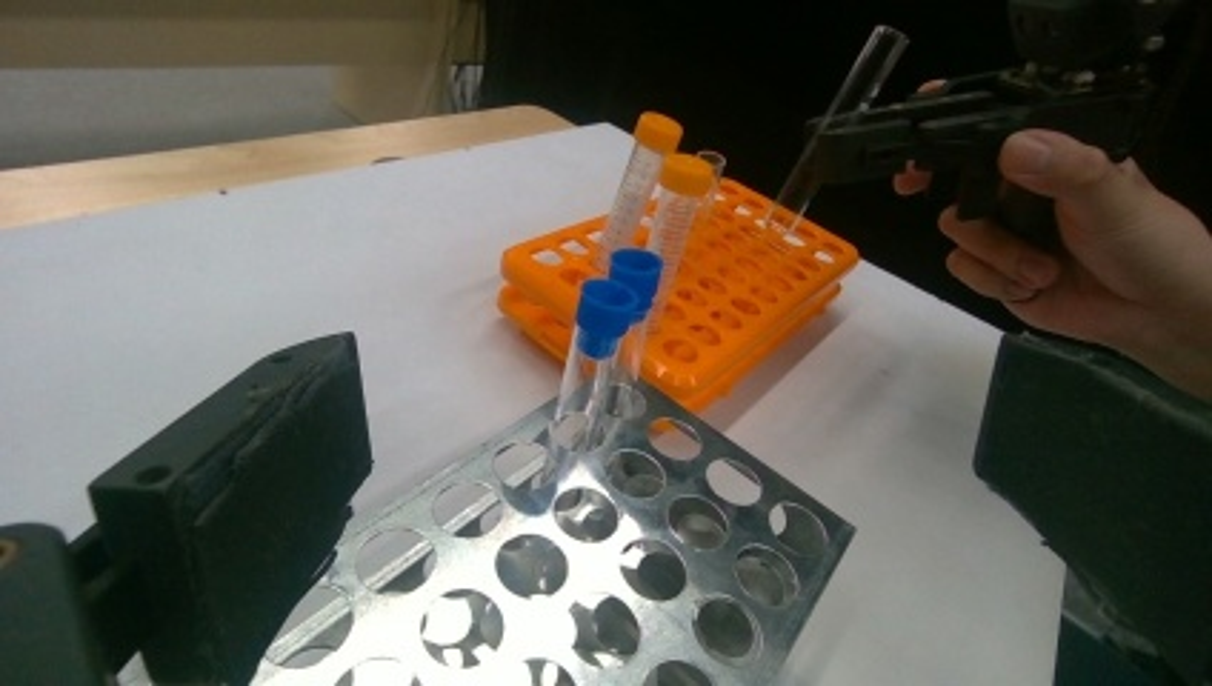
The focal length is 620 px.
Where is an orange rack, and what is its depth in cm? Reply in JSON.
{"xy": [758, 278], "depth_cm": 36.6}
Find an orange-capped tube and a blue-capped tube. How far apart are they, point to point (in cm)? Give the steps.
Orange-capped tube: at (658, 132), depth: about 28.1 cm
Blue-capped tube: at (578, 427), depth: about 19.9 cm
Difference in the image plane: about 12.7 cm
Depth difference = 28.1 - 19.9 = 8.2 cm
Total distance = sqrt(difference in the image plane^2 + depth difference^2) = sqrt(12.7^2 + 8.2^2) = 15.1 cm
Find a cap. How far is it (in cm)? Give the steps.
Location: (607, 304)
Edges: (596, 358), (612, 280)
Apparent size = sqrt((612 - 596)^2 + (358 - 280)^2) = 80 px
Physical size: about 2.3 cm
Distance from the camera = focal length * physical size / apparent size = 620 * 2.3 / 80 = 17.8 cm
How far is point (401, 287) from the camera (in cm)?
35.2
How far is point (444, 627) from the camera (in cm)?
14.0
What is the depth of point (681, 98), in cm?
129.4
